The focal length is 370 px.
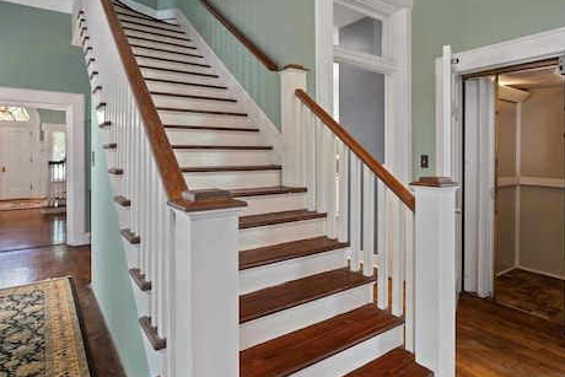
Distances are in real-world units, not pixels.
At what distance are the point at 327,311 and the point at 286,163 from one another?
115 cm

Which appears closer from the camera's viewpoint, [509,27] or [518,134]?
[509,27]

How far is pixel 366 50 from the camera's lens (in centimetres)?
438

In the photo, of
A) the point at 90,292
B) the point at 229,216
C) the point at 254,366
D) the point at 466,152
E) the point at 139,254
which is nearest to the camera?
the point at 229,216

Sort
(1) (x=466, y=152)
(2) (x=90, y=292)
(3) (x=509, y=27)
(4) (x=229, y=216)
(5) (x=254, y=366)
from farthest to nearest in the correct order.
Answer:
(2) (x=90, y=292)
(1) (x=466, y=152)
(3) (x=509, y=27)
(5) (x=254, y=366)
(4) (x=229, y=216)

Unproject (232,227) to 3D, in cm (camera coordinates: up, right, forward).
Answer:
(-12, -15, 121)

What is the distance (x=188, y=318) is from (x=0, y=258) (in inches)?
198

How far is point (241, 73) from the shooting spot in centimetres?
334

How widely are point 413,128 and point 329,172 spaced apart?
1.34m

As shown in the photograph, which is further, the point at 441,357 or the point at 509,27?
the point at 509,27

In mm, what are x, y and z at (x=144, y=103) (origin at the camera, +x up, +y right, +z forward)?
(386, -611, 1700)

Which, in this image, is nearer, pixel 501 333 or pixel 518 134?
pixel 501 333

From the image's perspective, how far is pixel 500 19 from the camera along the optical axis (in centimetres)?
257

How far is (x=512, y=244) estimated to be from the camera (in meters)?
3.95

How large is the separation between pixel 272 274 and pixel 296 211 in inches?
24.3

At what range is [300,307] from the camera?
1.88m

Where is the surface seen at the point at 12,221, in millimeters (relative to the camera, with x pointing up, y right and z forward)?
(-584, -5029, 7630)

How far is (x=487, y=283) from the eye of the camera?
318 centimetres

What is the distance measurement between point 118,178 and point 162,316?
1.19 meters

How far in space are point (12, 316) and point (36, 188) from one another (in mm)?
8712

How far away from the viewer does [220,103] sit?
3.35 m

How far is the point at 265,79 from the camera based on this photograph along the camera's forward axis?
9.58ft

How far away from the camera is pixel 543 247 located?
3.74 metres
